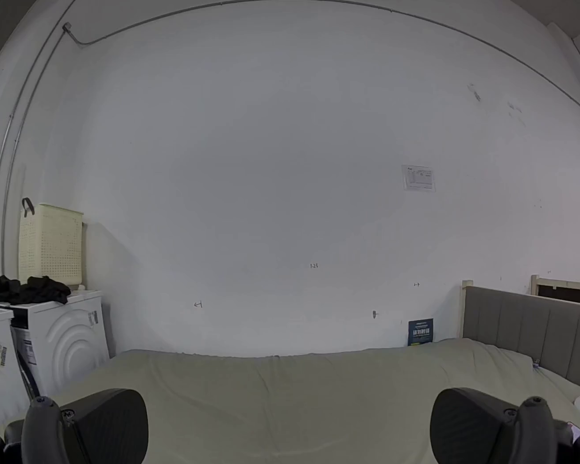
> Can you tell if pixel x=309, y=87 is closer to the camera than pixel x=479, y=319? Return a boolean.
False
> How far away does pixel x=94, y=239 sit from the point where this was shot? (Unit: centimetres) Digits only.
133
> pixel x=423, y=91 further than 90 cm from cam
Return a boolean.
True
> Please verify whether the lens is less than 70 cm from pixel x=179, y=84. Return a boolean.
False
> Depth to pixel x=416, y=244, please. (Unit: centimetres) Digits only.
137
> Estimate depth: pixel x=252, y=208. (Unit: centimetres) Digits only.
137
